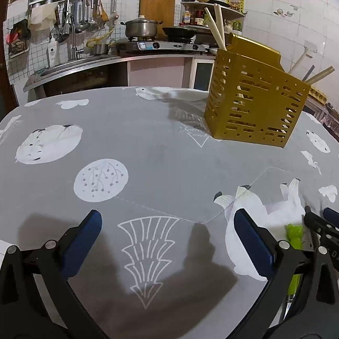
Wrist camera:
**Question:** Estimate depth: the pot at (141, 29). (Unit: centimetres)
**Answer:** 81.3

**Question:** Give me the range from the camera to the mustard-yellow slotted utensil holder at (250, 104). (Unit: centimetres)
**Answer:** 19.2

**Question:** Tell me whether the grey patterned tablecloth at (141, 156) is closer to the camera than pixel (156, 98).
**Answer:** Yes

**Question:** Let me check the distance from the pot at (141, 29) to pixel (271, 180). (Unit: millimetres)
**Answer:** 1241

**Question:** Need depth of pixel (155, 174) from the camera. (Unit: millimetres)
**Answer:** 174

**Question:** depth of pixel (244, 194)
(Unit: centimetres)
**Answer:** 16.6

